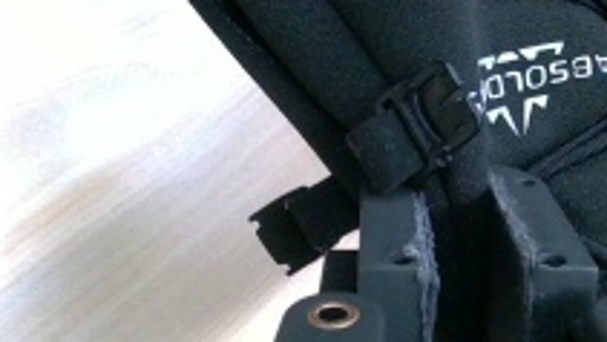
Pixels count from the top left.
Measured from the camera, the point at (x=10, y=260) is 20.1 cm away.
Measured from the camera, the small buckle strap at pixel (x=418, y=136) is 9.4 cm away.
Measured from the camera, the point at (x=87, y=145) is 22.8 cm away.
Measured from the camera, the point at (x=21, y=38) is 23.9 cm away.
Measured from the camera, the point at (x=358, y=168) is 10.4 cm away.
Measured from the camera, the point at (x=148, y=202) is 22.6 cm away.
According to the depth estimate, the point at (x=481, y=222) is 10.1 cm from the camera.
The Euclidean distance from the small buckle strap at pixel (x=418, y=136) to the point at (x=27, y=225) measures 15.5 cm.
